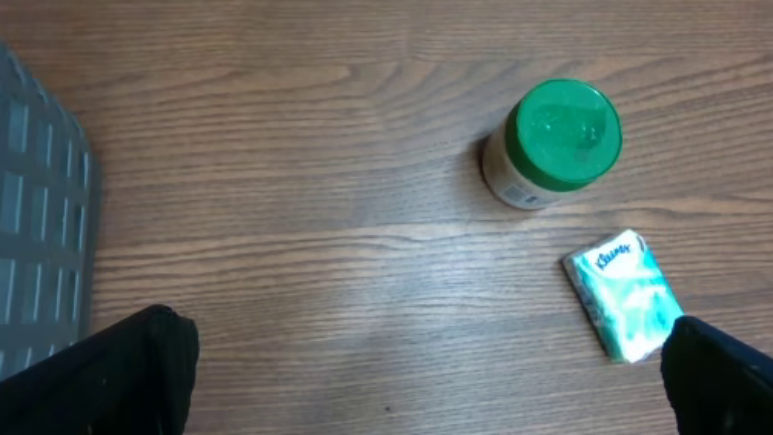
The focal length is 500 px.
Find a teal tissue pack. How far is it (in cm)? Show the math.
Pixel: (632, 306)
Opposite edges: (601, 244), (654, 350)
Size in the image = sqrt((654 - 601)^2 + (350 - 244)^2) = 119 px
True size ≈ 7.4 cm
Depth = focal length * true size / size in the image = 500 * 7.4 / 119 = 31.1 cm
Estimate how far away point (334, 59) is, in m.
0.376
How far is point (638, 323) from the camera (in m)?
0.321
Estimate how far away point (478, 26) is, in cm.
40.0
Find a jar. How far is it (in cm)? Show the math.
Pixel: (557, 140)
Opposite edges: (513, 108), (588, 183)
Size in the image = sqrt((588 - 513)^2 + (183 - 108)^2) = 106 px
True size ≈ 6.0 cm
Depth = focal length * true size / size in the image = 500 * 6.0 / 106 = 28.3 cm
